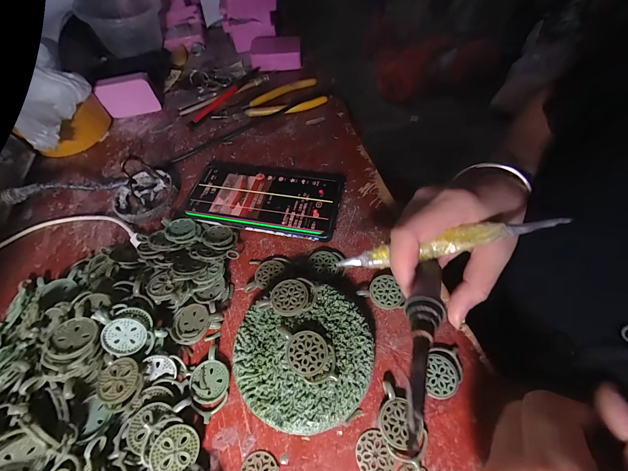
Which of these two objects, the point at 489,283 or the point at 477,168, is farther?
the point at 477,168

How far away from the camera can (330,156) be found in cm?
33.2

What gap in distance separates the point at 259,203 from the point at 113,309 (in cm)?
15.3

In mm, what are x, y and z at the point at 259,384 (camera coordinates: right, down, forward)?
(-38, 103, 193)

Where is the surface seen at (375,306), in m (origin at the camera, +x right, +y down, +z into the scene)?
(0.052, 0.061, 0.237)

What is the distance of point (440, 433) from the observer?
0.621 feet

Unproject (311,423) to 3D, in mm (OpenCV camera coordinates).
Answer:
(-2, 122, 180)

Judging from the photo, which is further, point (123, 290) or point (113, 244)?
point (113, 244)

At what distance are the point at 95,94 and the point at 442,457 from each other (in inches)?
21.06

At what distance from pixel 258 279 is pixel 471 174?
21.2 cm

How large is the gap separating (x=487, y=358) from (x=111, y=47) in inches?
24.32

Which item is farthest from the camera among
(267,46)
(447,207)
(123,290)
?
(267,46)

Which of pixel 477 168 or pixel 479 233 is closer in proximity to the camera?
pixel 479 233

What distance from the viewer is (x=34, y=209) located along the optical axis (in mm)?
321

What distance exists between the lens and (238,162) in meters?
0.338

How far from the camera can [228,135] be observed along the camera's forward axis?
1.202 feet

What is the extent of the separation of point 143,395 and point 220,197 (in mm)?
184

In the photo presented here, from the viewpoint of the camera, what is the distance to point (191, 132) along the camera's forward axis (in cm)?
37.0

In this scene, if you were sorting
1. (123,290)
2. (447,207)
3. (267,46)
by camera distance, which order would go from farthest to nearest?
(267,46), (123,290), (447,207)

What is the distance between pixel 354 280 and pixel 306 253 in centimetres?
5.3

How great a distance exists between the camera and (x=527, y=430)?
0.425ft

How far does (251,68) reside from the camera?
43.1 cm

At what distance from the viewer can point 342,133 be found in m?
0.354
